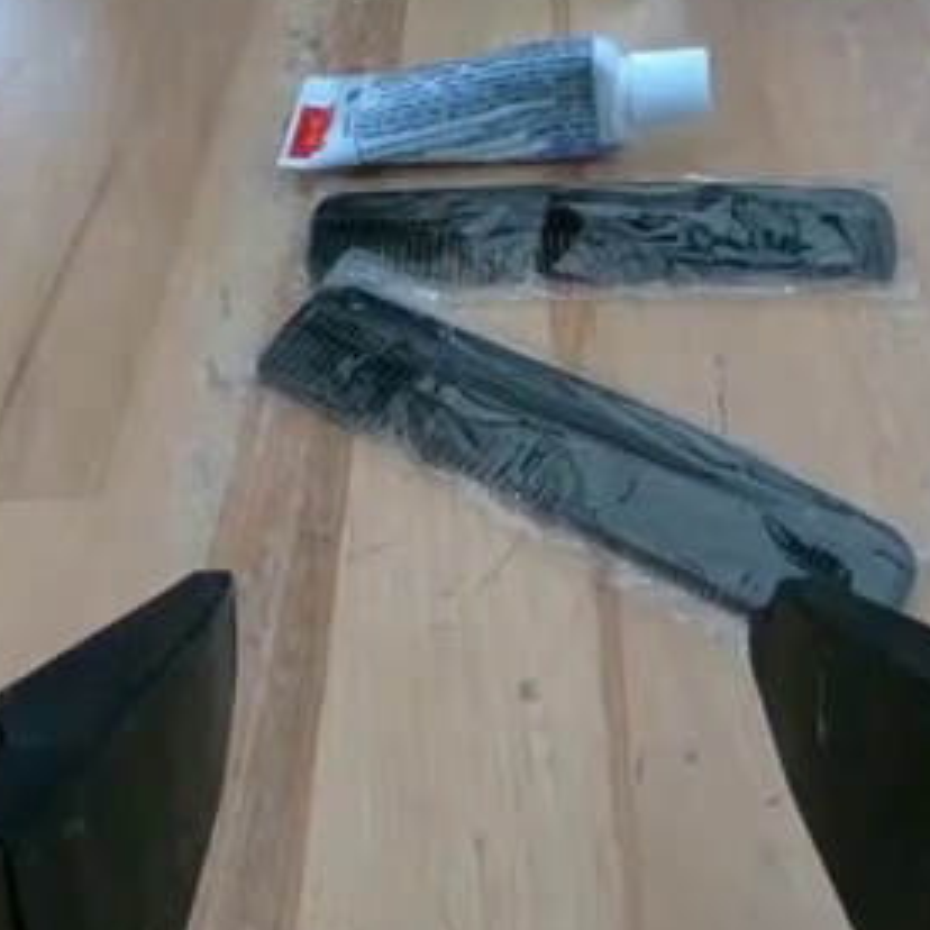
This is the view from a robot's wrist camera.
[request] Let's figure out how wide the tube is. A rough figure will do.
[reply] 24 mm
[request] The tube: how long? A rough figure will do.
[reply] 101 mm
